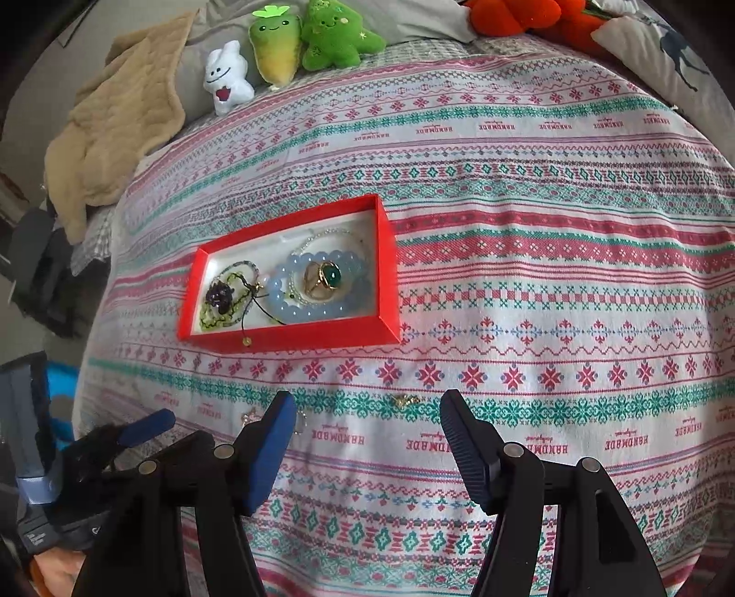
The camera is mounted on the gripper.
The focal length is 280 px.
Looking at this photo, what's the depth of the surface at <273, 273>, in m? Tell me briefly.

The camera sees the surface at <273, 273> at a depth of 0.211 m.

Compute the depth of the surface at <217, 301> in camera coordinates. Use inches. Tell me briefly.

The surface at <217, 301> sits 8.3 in from the camera.

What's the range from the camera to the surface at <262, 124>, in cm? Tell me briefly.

The camera sees the surface at <262, 124> at a depth of 32.9 cm.

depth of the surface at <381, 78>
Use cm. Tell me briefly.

The surface at <381, 78> has a depth from the camera of 27.8 cm.

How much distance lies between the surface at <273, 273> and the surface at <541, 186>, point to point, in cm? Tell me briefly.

From the surface at <273, 273> to the surface at <541, 186> it is 24.9 cm.

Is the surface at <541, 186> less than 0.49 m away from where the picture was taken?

yep

